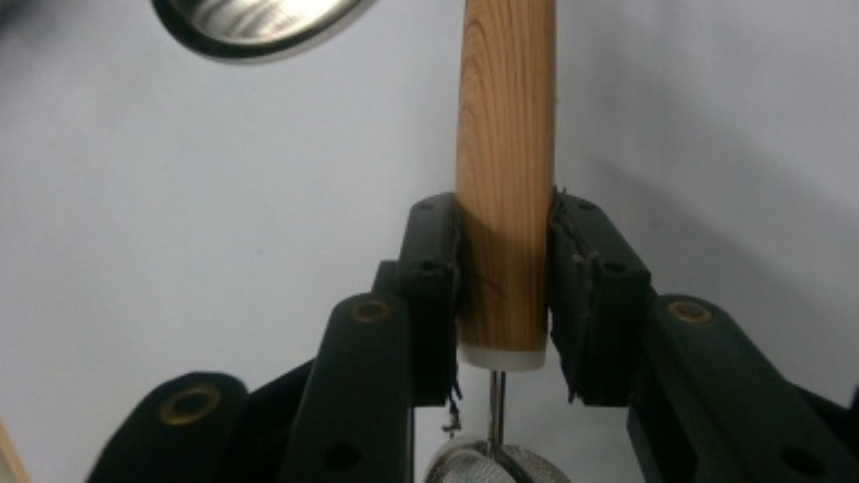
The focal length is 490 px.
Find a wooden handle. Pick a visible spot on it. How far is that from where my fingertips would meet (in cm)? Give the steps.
Where the fingertips would meet: pixel (491, 242), depth ≈ 11.2 cm
Wooden handle: pixel (508, 59), depth ≈ 9.5 cm
Forward = object depth - fingertip depth = 9.5 - 11.2 = -1.7 cm
Right of the fingertips ≈ 0.2 cm
Down from the fingertips ≈ -3.7 cm
Straight-line distance = √(forward² + right² + down²) = √((-1.7)² + 0.2² + (-3.7)²) = 4.1 cm
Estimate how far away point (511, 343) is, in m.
0.094
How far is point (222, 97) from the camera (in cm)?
20.2
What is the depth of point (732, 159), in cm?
13.8
